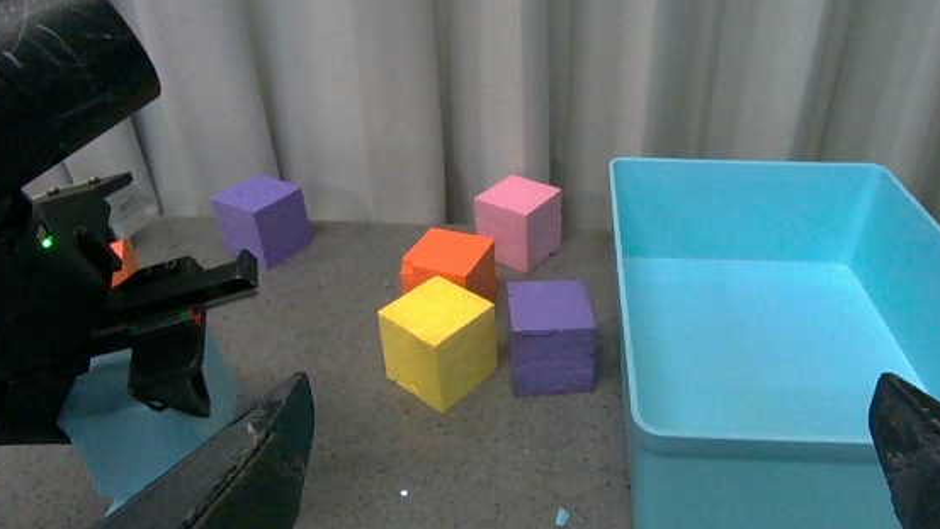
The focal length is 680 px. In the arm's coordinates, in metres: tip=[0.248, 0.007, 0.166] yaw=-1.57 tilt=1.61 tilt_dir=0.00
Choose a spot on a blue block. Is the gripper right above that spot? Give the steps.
Blue block: pixel (140, 427)
Going straight down, the gripper lands: below the picture
Error right in the picture ≈ -0.184 m
Error up in the picture ≈ 0.148 m
Picture right, in the arm's axes = (cos(yaw), sin(yaw)) = (cos(-1.57), sin(-1.57)) = (0.001, -1.000)
Picture up, in the arm's axes = (-sin(yaw), cos(yaw)) = (1.000, 0.001)
Move = error right · picture right + error up · picture up = -0.184 · (0.001, -1.000) + 0.148 · (1.000, 0.001) = (0.148, 0.184) m
Target = tip + move = (0.248, 0.007) + (0.148, 0.184) = (0.396, 0.191) m
Length of the move = √(0.148² + 0.184²) = 0.236 m
Lined up (within 0.02 m)? 0.236 ≥ 0.02, so no
